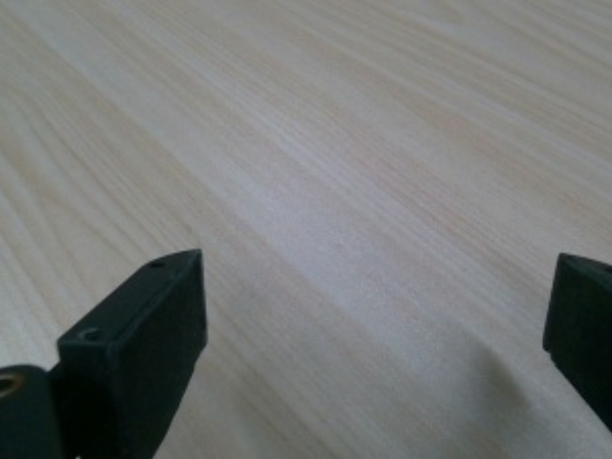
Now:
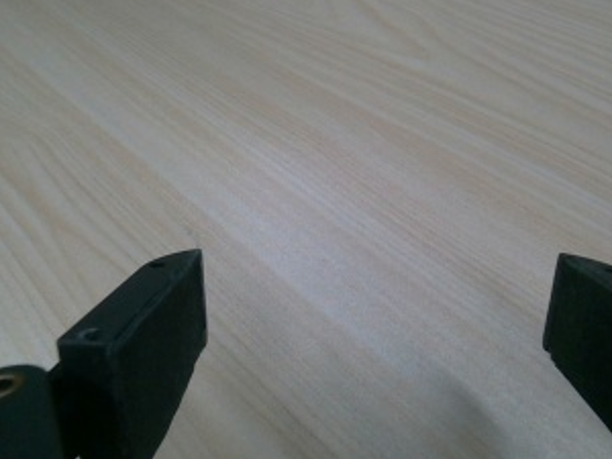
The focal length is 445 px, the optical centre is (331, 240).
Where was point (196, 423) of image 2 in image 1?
[192, 423]
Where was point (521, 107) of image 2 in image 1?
[562, 80]
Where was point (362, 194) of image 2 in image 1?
[382, 173]
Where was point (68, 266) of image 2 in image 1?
[56, 241]
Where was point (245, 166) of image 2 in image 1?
[254, 136]
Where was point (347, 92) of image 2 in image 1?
[369, 58]
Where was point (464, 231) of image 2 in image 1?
[495, 218]
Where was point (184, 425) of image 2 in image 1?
[178, 425]
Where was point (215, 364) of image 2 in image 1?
[214, 357]
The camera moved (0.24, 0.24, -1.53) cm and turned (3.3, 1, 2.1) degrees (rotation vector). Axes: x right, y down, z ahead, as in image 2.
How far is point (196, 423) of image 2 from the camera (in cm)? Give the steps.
Match in image 1: (192, 423)
Lens distortion: small
Without the rotation = (192, 423) rotated by (-3.3, -1, -2.1) degrees = (187, 460)
Disparity in y = 460 - 423 = 37 px
Pixels from centre = 460 - 240 = 220 px
Depth = (focal length × move down - pixels from centre × move ahead) / disparity = (445 × 0.24 - 220 × (-1.53)) / 37 = (106.8 - (-336.6)) / 37 = 443.4 / 37 = 12.0 cm
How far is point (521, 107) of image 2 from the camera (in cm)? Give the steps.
Match in image 1: (562, 80)
Lens distortion: small
Without the rotation = (562, 80) rotated by (-3.3, -1, -2.1) degrees = (543, 102)
Disparity in x = 543 - 521 = 22 px
Pixels from centre = 543 - 331 = 212 px
Depth = (focal length × move right - pixels from centre × move ahead) / disparity = (445 × 0.24 - 212 × (-1.53)) / 22 = (106.8 - (-324.36)) / 22 = 431.16 / 22 = 19.6 cm
